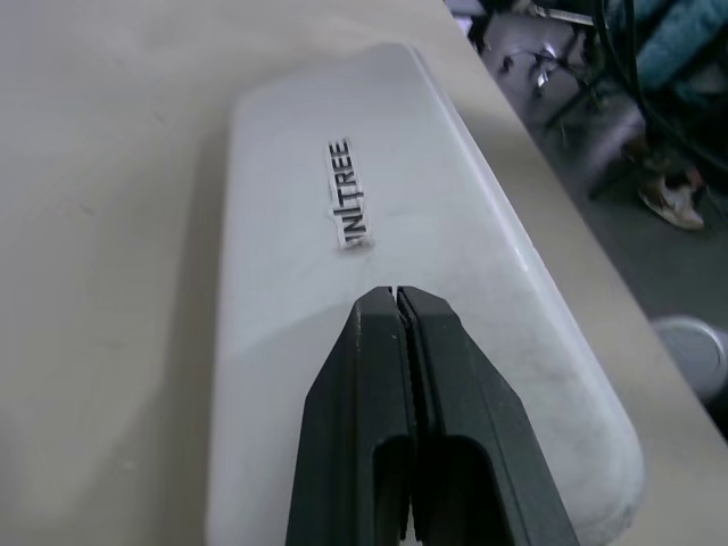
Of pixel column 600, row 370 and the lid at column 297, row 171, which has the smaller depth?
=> Pixel column 600, row 370, it seems.
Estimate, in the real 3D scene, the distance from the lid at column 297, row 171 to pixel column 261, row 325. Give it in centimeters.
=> About 5.5 cm apart.
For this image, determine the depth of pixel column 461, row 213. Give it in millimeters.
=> It's about 119 mm away.
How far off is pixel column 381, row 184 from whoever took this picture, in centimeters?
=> Roughly 13.1 cm from the viewpoint.
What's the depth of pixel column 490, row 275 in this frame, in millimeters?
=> Depth: 106 mm.
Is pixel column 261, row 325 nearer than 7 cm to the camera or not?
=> no
